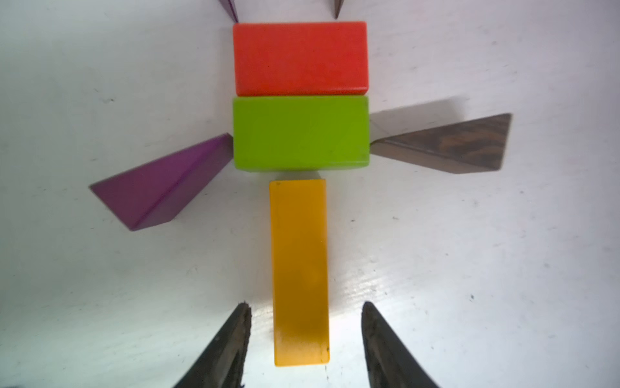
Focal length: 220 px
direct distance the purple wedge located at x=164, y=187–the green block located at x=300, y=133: 2.5 inches
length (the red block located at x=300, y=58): 2.3 inches
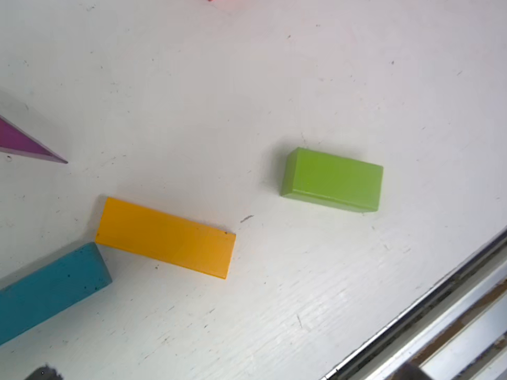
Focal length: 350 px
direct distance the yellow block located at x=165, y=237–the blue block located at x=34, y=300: 3.5 inches
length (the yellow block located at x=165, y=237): 3.5 inches
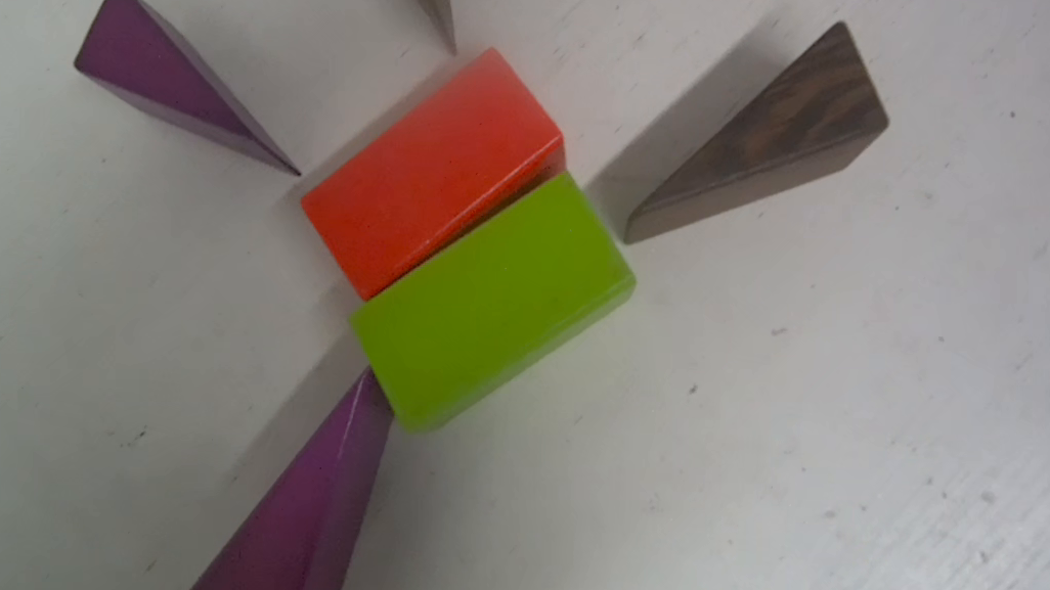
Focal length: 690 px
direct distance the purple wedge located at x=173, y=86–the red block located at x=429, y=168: 2.9 inches
